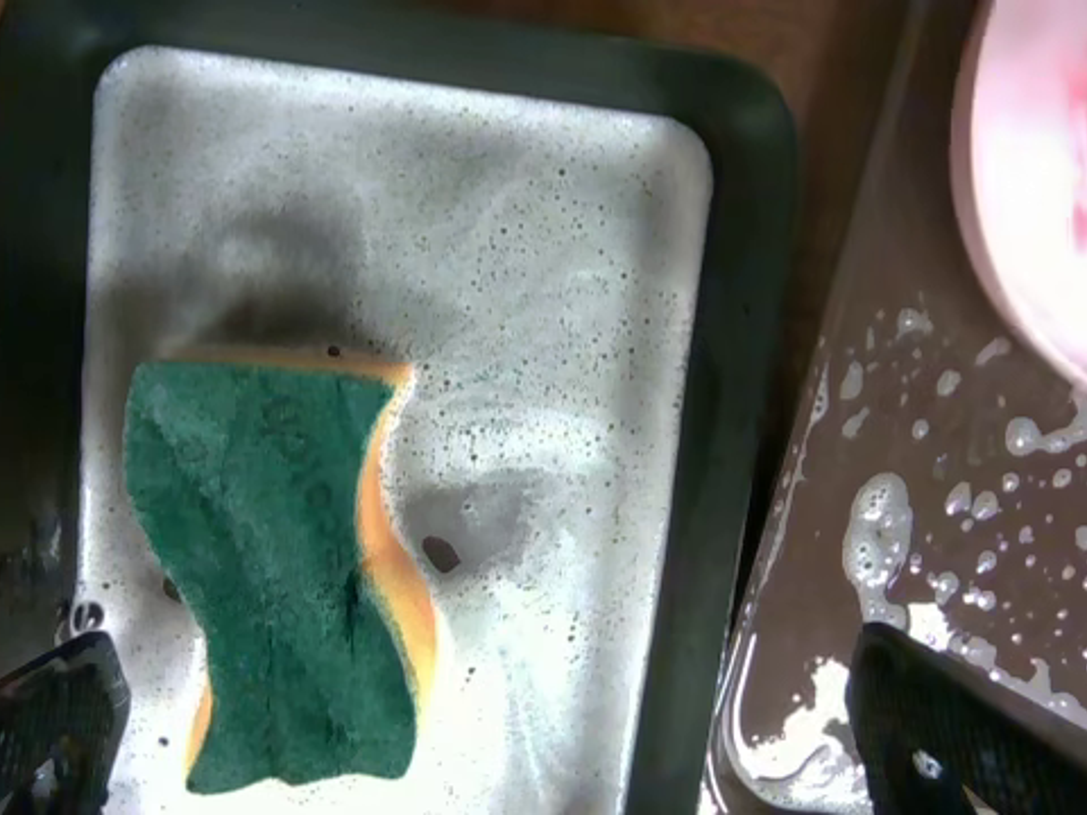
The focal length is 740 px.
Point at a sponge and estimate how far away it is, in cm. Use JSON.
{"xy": [250, 438], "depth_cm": 18.0}
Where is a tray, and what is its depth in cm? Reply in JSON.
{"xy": [603, 75], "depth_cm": 21.2}
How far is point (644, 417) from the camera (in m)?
0.230
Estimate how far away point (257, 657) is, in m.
0.185
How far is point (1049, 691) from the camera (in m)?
0.265
